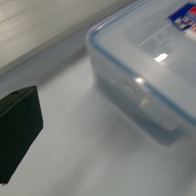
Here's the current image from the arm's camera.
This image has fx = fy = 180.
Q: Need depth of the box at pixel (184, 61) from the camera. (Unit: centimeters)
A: approx. 12.9 centimeters
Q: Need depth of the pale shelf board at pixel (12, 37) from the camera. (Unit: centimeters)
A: approx. 21.9 centimeters
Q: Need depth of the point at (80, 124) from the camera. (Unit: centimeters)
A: approx. 17.7 centimeters
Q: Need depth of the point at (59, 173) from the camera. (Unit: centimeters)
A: approx. 15.3 centimeters
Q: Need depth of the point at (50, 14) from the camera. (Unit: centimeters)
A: approx. 24.2 centimeters
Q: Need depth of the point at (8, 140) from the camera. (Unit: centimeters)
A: approx. 7.2 centimeters
